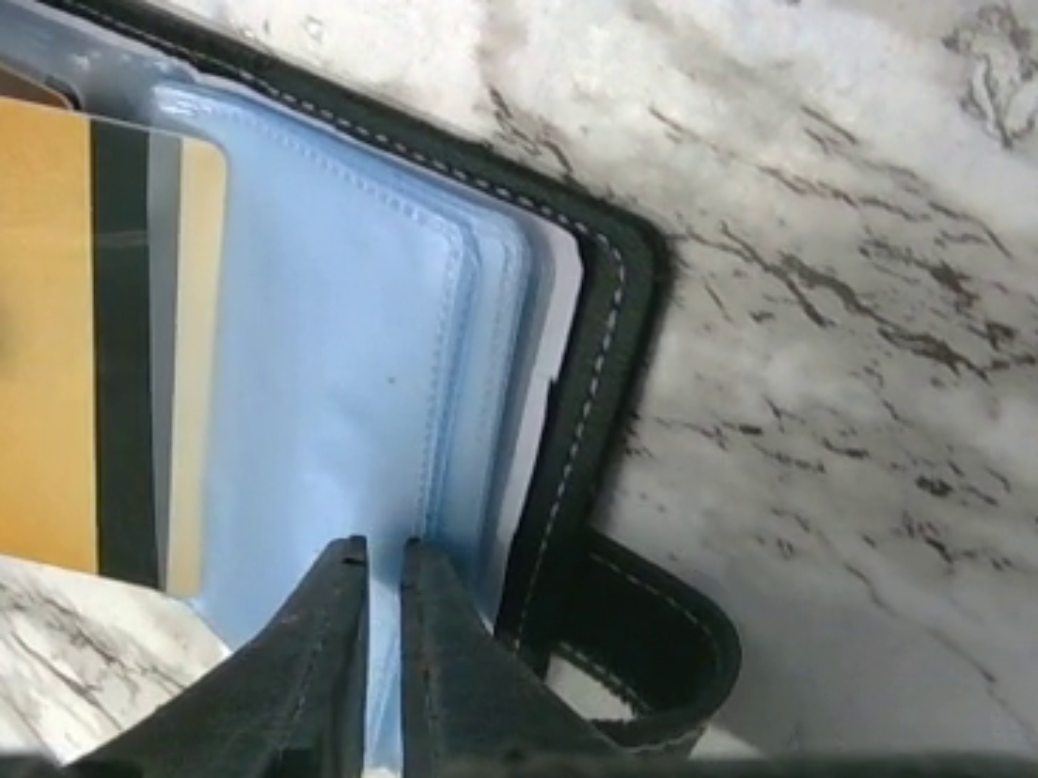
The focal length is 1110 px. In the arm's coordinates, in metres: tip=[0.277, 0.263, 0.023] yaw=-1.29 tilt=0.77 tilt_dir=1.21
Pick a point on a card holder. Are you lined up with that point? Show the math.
Card holder: at (579, 599)
Where the gripper would land if lowered straight down: (402, 559)
Error right in the picture ≈ 0.024 m
Error up in the picture ≈ -0.001 m
Picture right, in the arm's axes = (cos(yaw), sin(yaw)) = (cos(-1.29), sin(-1.29)) = (0.277, -0.961)
Picture up, in the arm's axes = (-sin(yaw), cos(yaw)) = (0.961, 0.277)
Move = error right * picture right + error up * picture up = 0.024 * (0.277, -0.961) + (-0.001) * (0.961, 0.277) = (0.006, -0.023) m
Goal = tip + move = (0.277, 0.263) + (0.006, -0.023) = (0.283, 0.240) m
Distance to move = sqrt(0.006^2 + (-0.023)^2) = 0.024 m
Lined up (within 0.02 m)? 0.024 >= 0.02, so no
